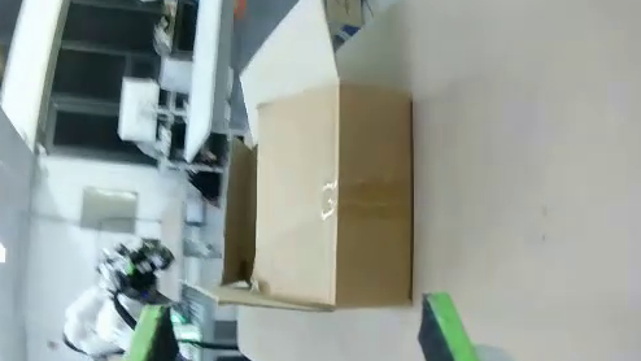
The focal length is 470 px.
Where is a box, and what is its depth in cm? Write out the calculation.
Position in the image: (328, 168)
Edges: (311, 308), (329, 39)
Apparent size = √((329 - 311)² + (308 - 39)²) = 270 px
Real size ≈ 30.4 cm
Distance = focal length × real size / apparent size = 470 × 30.4 / 270 = 52.9 cm
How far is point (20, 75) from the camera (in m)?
5.198
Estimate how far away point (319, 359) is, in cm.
73.4
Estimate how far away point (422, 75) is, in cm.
53.4
